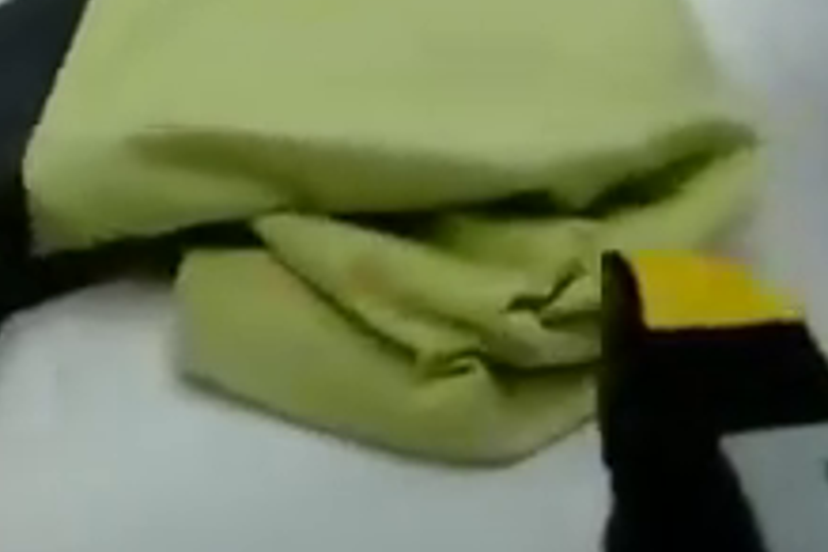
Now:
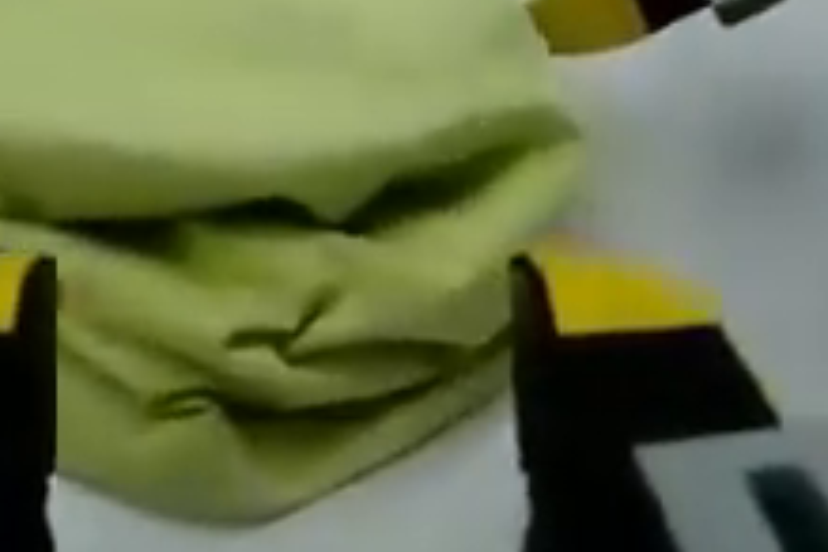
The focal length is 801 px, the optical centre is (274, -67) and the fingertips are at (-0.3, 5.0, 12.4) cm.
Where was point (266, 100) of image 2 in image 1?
[513, 108]
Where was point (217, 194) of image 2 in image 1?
[485, 188]
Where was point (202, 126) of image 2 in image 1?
[463, 130]
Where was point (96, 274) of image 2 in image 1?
[385, 256]
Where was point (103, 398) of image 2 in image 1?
[386, 361]
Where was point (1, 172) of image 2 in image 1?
[288, 170]
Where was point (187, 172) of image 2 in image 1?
[458, 168]
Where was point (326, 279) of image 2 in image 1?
[574, 255]
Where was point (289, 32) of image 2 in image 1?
[523, 55]
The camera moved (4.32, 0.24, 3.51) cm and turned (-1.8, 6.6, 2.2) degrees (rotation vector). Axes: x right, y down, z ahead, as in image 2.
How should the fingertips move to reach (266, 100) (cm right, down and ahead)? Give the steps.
Match in image 1: (513, 108)
Lens distortion: too large to triangulate
Estimated depth ≈ 17.0 cm
Right of the camera = (x - centre x) * depth / focal length = (266 - 274) * 17.0 / 801 = -0.2 cm
Down from the camera = (y - centre y) * depth / focal length = (100 - (-67)) * 17.0 / 801 = 3.5 cm
From the fingertips = (right, down, depth) - fingertips = (-0.2, 3.5, 17.0) - (-0.3, 5.0, 12.4) = (0.1, -1.5, 4.6) cm
Between the fingers? no
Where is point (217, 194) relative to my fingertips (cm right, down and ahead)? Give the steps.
Match in image 1: (485, 188)
Lens distortion: too large to triangulate
Estimated depth ≈ 15.2 cm
Right of the camera ≈ -1.1 cm
Down from the camera ≈ 5.2 cm
From the fingertips = (right, down, depth) - fingertips = (-1.1, 5.2, 15.2) - (-0.3, 5.0, 12.4) = (-0.8, 0.2, 2.8) cm
Between the fingers? no
